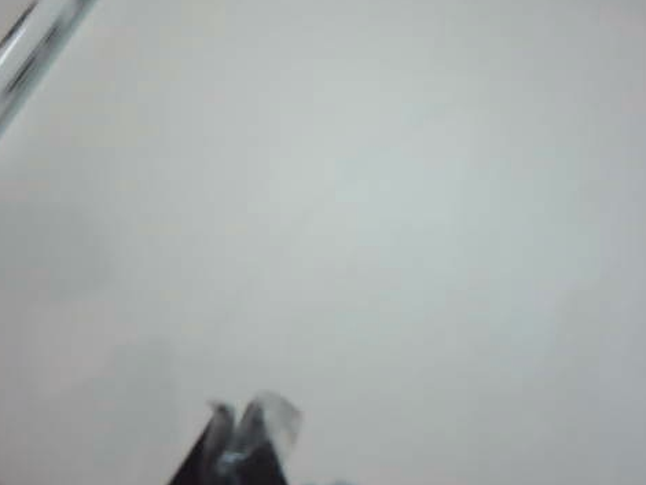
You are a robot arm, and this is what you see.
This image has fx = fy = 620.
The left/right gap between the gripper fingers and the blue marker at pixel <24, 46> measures 10 cm left.
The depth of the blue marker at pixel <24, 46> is 23 cm.
